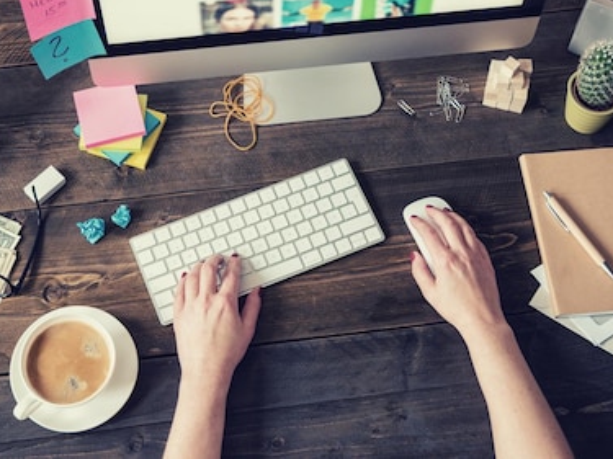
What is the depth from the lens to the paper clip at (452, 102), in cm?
123.3
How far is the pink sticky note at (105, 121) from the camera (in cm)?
120.2
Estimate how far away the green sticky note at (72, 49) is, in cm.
104.7
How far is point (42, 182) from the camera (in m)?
1.174
